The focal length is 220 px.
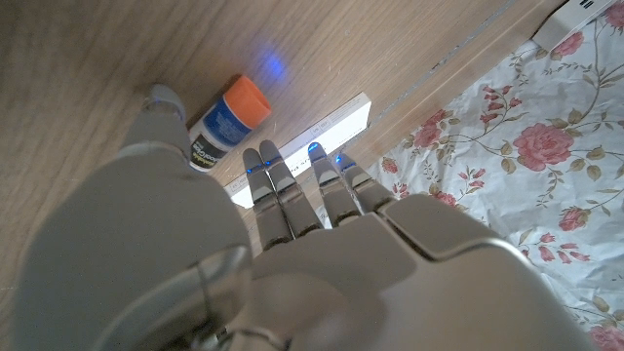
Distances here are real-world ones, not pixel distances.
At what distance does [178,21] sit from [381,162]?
0.54 m

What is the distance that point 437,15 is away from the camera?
20.5cm

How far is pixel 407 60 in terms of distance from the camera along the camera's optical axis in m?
0.24

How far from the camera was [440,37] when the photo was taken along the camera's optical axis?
241mm

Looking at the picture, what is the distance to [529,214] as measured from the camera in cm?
41.5

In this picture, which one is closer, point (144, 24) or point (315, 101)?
point (144, 24)

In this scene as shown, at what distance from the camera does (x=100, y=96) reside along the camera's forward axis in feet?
0.34

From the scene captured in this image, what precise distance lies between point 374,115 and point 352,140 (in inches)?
1.98

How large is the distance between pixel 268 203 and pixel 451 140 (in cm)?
52.2

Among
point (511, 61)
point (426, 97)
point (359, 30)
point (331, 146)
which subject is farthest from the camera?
point (511, 61)

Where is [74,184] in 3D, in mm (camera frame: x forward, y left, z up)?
(136, 145, -2)

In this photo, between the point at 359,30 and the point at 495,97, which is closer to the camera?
the point at 359,30

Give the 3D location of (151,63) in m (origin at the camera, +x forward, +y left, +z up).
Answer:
(0.106, 0.076, 0.052)

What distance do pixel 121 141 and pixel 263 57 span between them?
9.8cm

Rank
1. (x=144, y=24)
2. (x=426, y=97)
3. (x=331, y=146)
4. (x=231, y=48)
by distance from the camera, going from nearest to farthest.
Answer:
(x=144, y=24) < (x=231, y=48) < (x=331, y=146) < (x=426, y=97)

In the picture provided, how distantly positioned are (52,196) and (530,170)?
64.8cm

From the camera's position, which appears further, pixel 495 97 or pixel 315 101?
pixel 495 97

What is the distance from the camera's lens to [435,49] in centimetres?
25.6

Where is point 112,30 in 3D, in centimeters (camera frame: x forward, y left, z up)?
(8.9, 7.9, 5.6)

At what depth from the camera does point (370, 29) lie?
0.17 m

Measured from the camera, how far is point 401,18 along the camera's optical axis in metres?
0.18

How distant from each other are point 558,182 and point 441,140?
0.20 meters

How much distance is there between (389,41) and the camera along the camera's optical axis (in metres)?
0.20
